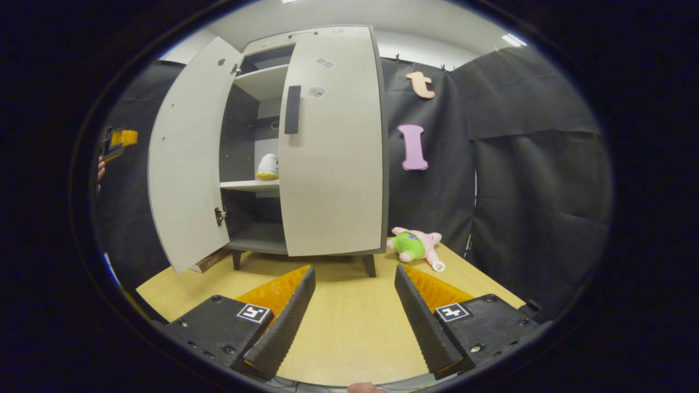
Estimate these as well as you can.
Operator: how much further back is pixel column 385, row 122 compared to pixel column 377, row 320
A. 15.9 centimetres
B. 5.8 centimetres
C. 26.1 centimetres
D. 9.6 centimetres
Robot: D
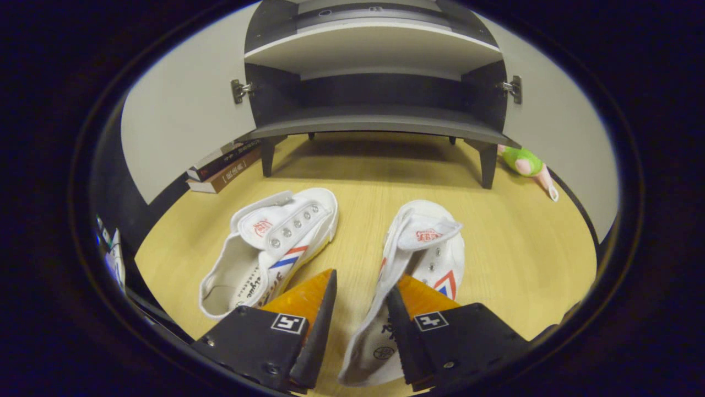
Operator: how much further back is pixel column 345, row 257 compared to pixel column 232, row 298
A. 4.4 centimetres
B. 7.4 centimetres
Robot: B
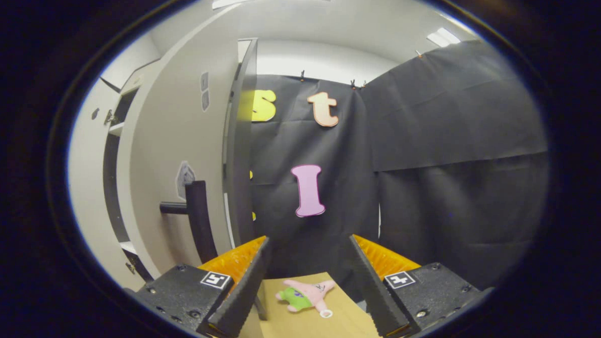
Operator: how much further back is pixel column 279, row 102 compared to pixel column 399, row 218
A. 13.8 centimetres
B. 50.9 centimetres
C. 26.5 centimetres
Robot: A
